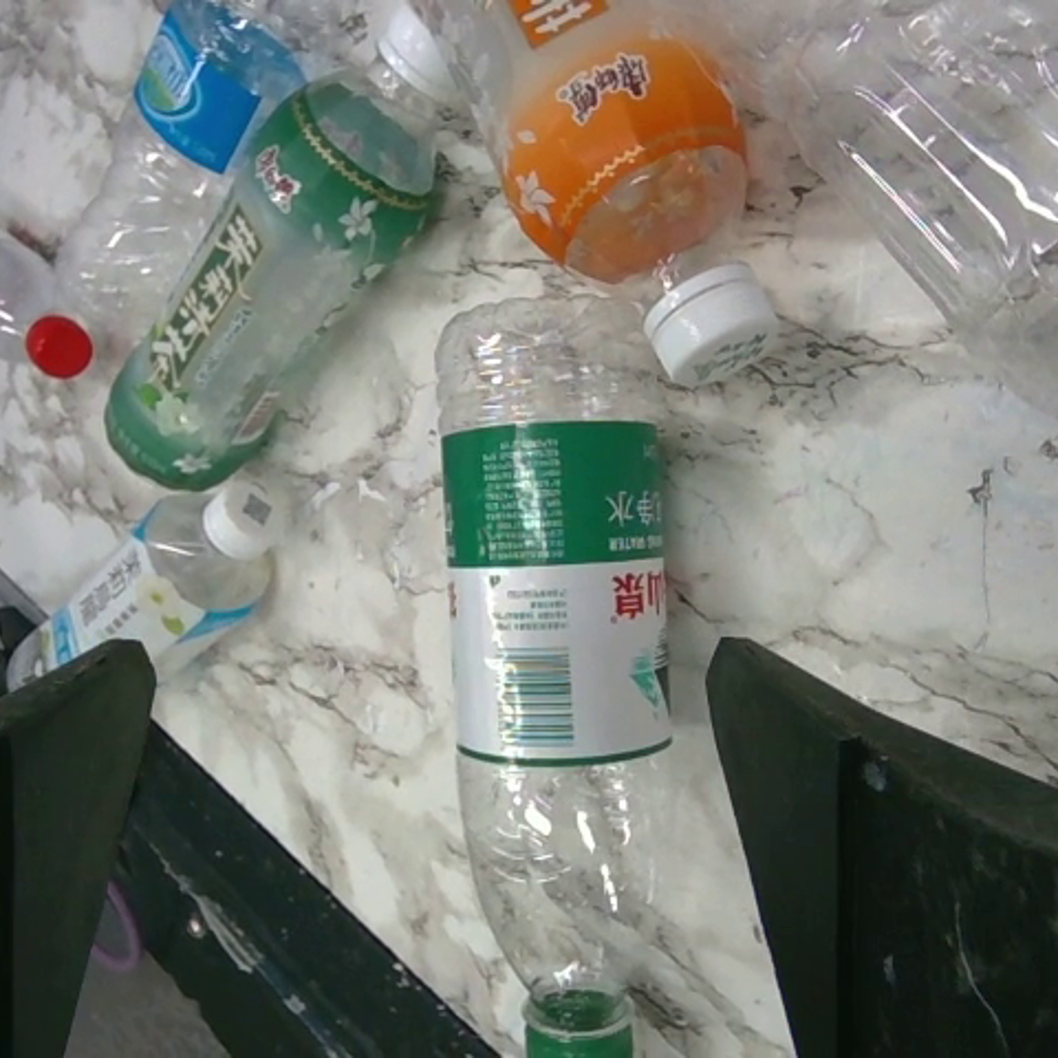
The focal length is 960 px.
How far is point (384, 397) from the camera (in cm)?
38.2
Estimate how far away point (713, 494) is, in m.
0.282
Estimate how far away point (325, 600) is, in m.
0.413
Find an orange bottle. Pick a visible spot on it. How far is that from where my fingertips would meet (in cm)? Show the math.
Where the fingertips would meet: at (423, 653), depth ≈ 14.9 cm
Orange bottle: at (594, 78), depth ≈ 23.2 cm
Ahead = object depth − fingertip depth = 23.2 − 14.9 = 8.3 cm
Right of the fingertips ≈ 3.8 cm
Down from the fingertips ≈ -13.0 cm
Distance = √(ahead² + right² + down²) = √(8.3² + 3.8² + (-13.0)²) = 15.9 cm
